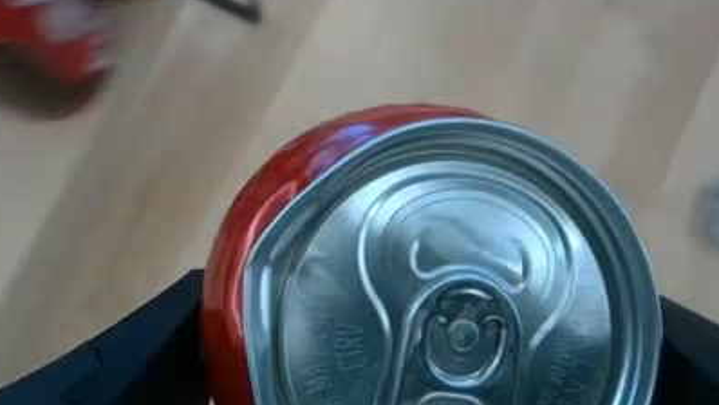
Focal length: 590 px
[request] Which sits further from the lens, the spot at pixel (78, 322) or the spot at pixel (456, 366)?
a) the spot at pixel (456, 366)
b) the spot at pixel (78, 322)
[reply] b)
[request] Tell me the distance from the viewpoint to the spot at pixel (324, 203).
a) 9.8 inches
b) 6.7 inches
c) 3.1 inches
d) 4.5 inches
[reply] c)
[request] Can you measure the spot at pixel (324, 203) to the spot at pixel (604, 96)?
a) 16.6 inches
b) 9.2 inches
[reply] a)
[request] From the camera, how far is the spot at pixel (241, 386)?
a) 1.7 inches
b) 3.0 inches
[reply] b)
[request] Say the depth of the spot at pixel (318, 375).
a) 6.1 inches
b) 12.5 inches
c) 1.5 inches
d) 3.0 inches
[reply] d)
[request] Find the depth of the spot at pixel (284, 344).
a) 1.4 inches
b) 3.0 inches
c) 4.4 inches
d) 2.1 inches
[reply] b)
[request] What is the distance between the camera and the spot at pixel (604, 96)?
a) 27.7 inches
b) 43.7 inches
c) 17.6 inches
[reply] c)
